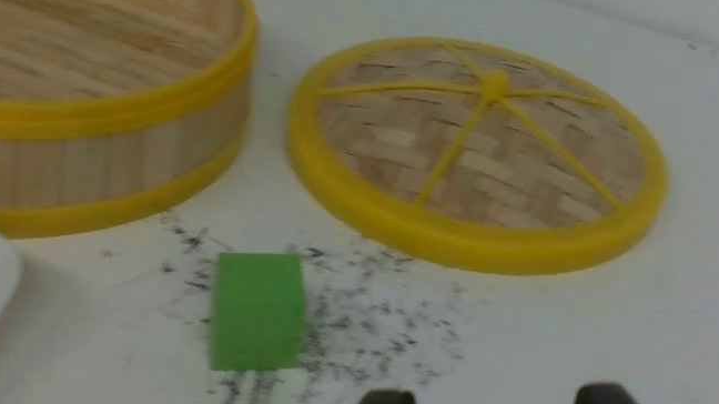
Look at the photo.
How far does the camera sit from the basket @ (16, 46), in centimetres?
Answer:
52.3 centimetres.
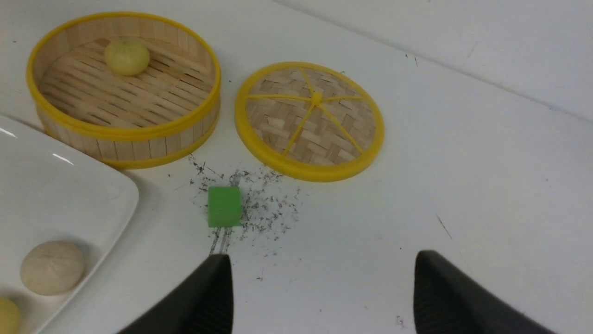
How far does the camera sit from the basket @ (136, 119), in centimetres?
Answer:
51.4 centimetres.
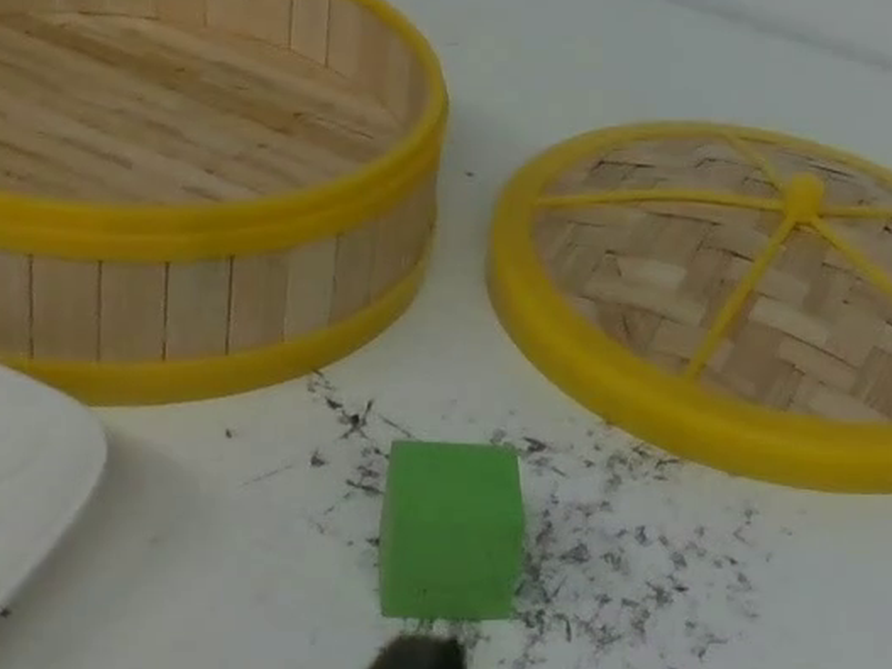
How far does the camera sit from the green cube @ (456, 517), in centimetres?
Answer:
40.0 centimetres.
